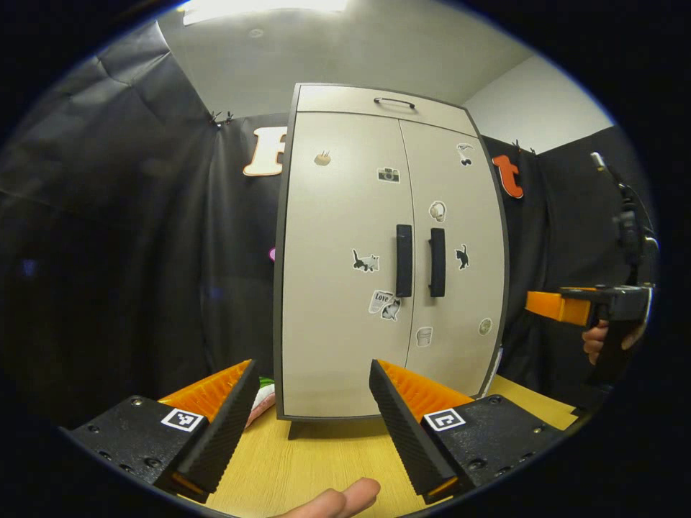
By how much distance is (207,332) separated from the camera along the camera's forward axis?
29.01 inches

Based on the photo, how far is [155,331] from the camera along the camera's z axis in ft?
1.51

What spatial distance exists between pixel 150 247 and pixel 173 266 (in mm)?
133

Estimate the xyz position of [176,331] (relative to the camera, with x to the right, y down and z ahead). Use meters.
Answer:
(-0.542, 0.273, 0.568)

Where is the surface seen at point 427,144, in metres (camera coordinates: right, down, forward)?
(0.201, -0.298, 0.452)

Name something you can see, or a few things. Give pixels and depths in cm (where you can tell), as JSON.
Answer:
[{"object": "shoe cabinet", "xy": [387, 252], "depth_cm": 41.9}, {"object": "square black-and-white markers", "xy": [445, 419]}, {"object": "small paper-like sticker", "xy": [382, 299], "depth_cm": 41.3}]

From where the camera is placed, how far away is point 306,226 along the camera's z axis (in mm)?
403

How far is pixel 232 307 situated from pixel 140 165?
641 millimetres

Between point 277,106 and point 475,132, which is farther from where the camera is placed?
point 277,106

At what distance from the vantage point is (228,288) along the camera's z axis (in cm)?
76.4

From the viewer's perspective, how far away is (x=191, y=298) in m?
0.68

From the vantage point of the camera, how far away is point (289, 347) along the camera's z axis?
38.6cm

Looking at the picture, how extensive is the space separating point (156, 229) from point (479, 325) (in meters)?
0.87

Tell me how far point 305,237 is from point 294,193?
98 mm

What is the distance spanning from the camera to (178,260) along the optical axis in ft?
2.01

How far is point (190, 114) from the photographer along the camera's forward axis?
0.54 metres

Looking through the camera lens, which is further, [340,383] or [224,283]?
[224,283]

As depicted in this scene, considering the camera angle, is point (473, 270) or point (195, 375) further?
point (195, 375)
